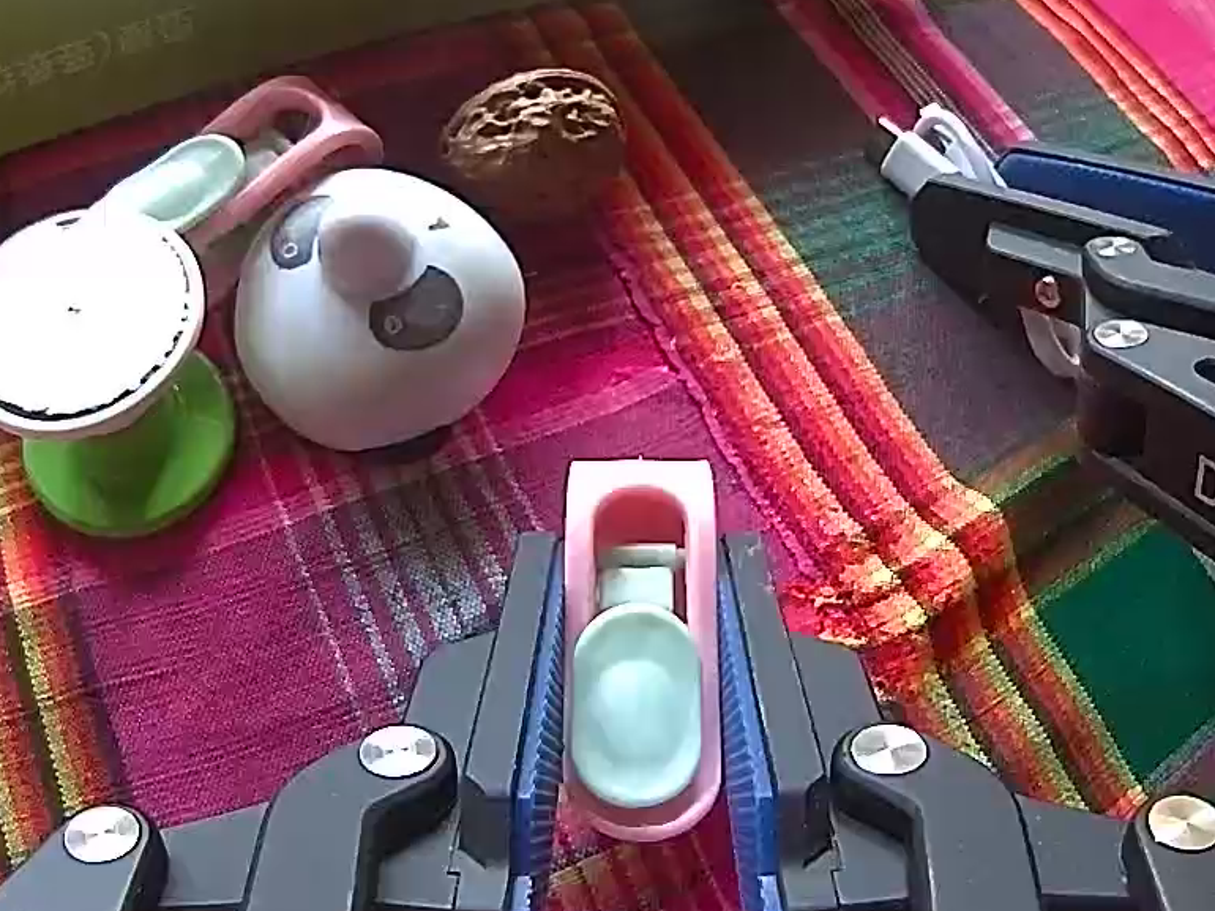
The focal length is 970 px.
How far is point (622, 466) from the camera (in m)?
0.12
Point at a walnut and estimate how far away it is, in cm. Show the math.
Location: (537, 144)
Opposite edges: (449, 168), (620, 125)
Apparent size = √((620 - 449)² + (168 - 125)²) = 176 px
Real size ≈ 2.8 cm
Distance = focal length · real size / apparent size = 970 · 2.8 / 176 = 15.4 cm
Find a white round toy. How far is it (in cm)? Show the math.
Location: (379, 300)
Opposite edges: (274, 411), (473, 211)
Apparent size = √((473 - 274)² + (411 - 211)²) = 282 px
Real size ≈ 3.9 cm
Distance = focal length · real size / apparent size = 970 · 3.9 / 282 = 13.4 cm
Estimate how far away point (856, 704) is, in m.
0.09
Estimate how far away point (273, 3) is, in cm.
15.9
